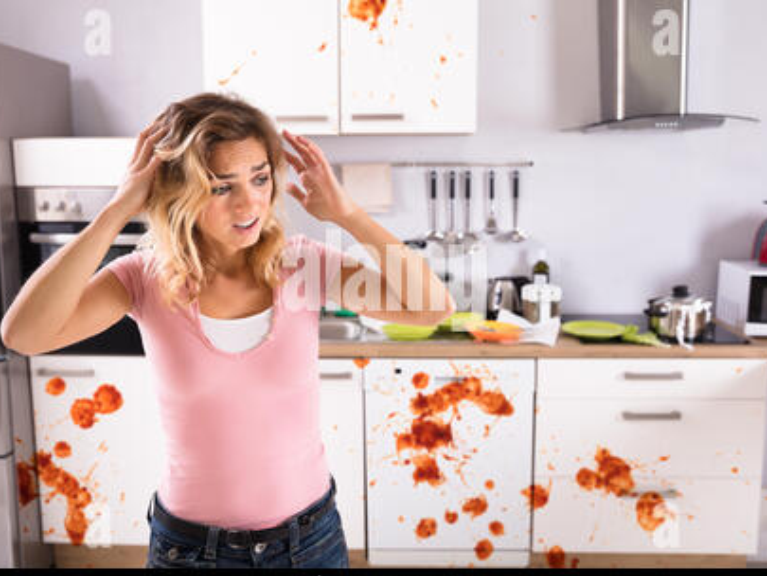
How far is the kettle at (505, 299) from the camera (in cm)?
275.6
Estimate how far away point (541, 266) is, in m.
2.78
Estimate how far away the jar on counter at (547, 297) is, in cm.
263.1
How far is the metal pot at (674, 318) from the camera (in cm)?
237.5
